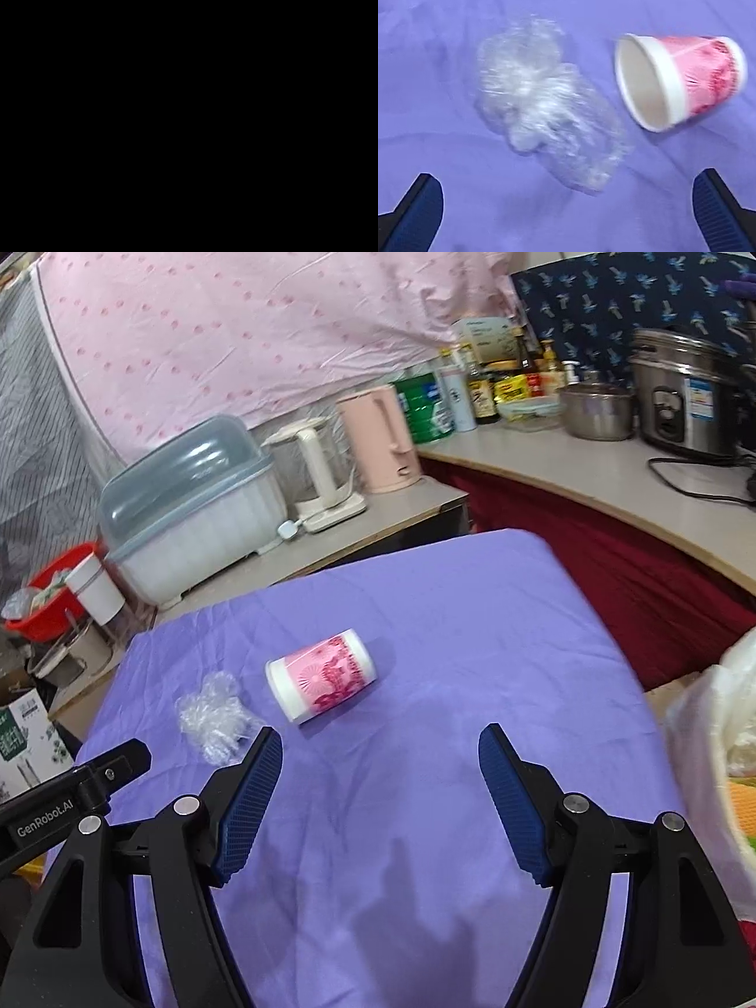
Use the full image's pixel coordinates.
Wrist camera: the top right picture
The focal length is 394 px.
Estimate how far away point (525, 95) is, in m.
0.24
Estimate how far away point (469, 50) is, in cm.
30.2
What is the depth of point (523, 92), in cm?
24.2
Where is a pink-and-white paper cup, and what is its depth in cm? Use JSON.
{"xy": [682, 80], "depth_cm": 25.5}
